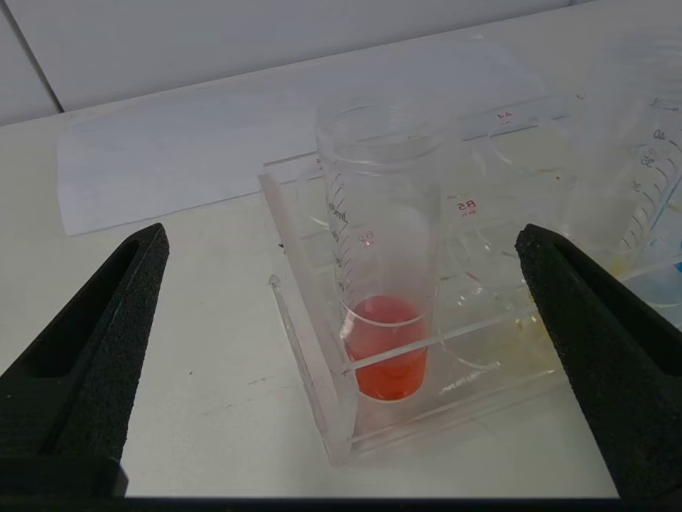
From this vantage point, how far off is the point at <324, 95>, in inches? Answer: about 11.7 inches
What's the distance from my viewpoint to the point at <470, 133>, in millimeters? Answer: about 280 millimeters
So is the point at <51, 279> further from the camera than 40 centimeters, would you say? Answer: no
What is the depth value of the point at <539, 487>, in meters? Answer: about 0.171 meters
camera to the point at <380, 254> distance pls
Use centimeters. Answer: about 14.1 centimeters
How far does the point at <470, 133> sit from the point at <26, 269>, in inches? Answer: about 10.1 inches
